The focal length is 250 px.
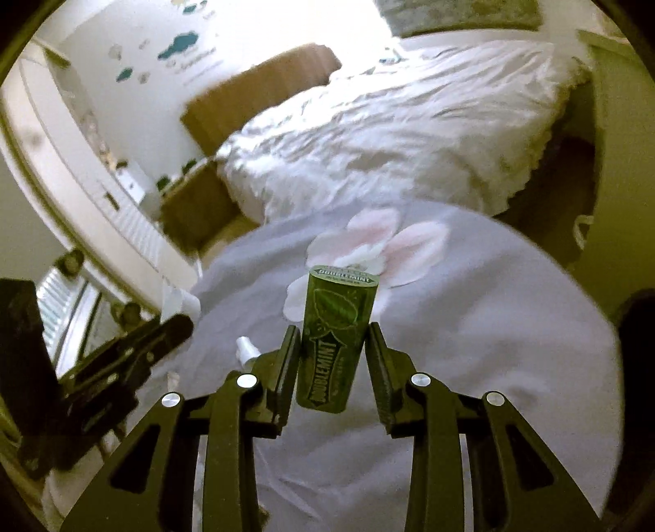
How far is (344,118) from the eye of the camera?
1034 mm

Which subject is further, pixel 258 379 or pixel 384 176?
pixel 384 176

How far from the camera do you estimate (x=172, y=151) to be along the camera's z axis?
5.487ft

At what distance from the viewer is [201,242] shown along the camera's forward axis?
6.103 feet

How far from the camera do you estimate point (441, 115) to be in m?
0.572

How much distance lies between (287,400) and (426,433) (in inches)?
1.87

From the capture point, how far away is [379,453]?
0.447 ft

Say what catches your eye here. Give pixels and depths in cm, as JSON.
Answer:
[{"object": "green Doublemint gum pack", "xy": [334, 340], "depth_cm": 11.0}, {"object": "crumpled white wrapper", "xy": [248, 348], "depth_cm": 23.3}, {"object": "wooden nightstand", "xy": [193, 209], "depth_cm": 170.7}]

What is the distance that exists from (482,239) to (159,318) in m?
0.276

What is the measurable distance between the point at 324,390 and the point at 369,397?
0.218 feet

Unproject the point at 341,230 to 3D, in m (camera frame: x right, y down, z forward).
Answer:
(0.015, -0.051, 0.297)

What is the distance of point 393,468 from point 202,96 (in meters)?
2.382

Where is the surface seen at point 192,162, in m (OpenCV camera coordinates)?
(-1.167, -0.955, 1.788)

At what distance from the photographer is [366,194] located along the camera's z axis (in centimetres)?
45.0

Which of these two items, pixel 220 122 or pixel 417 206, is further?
pixel 220 122

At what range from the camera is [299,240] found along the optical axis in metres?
0.322

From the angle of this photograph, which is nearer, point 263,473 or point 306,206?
point 263,473

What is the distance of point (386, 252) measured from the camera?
0.801 feet
